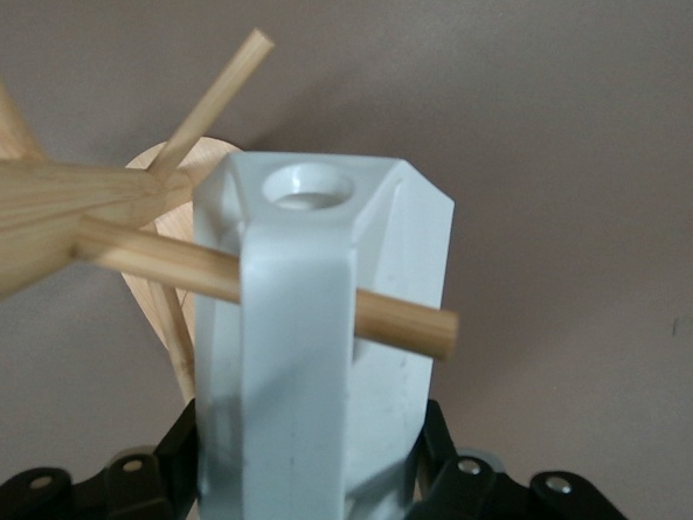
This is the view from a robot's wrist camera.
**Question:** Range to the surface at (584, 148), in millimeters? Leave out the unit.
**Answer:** 405

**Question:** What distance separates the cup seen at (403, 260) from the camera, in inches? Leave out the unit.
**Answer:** 4.7

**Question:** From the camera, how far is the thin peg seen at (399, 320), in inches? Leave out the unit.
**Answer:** 3.4

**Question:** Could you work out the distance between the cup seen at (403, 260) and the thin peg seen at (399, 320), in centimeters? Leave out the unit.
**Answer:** 3.7

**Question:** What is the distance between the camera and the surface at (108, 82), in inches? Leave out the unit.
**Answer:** 12.3

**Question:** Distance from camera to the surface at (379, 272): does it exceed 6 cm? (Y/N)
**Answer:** Y

